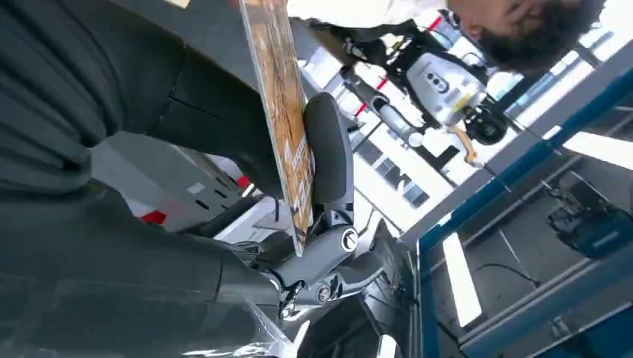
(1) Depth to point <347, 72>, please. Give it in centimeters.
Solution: Point <347, 72> sits about 187.6 cm away.
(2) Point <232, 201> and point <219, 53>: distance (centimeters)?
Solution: Estimated: 143.3 cm.
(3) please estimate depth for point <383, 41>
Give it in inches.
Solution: Looks like 67.6 in.
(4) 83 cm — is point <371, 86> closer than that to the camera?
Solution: No.
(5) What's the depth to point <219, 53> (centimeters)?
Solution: Point <219, 53> sits about 211.8 cm away.
